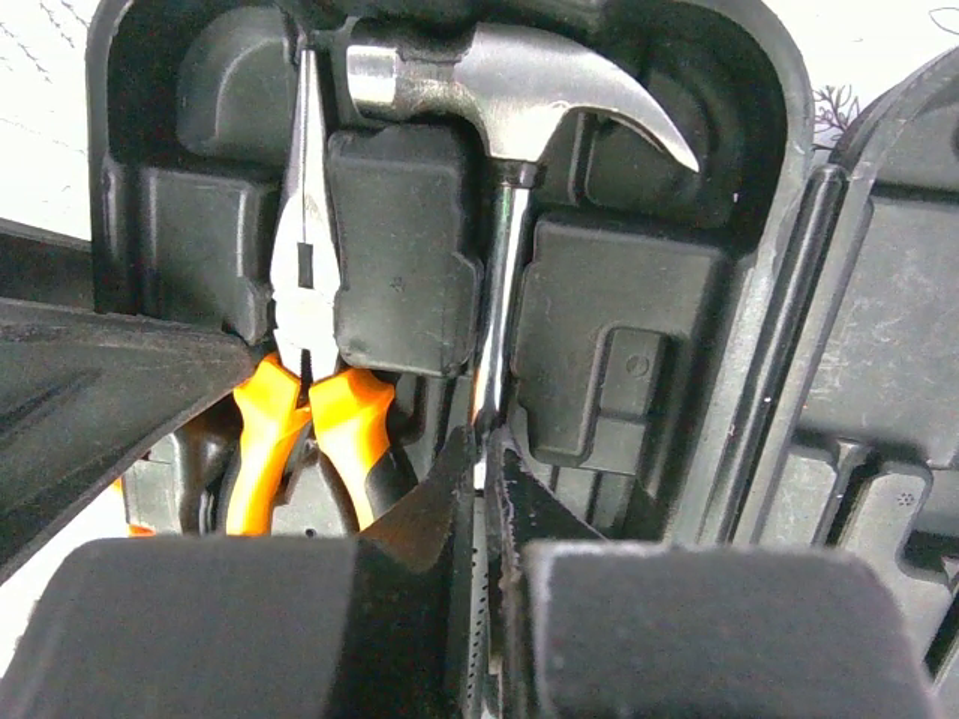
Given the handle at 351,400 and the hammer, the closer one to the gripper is the handle.
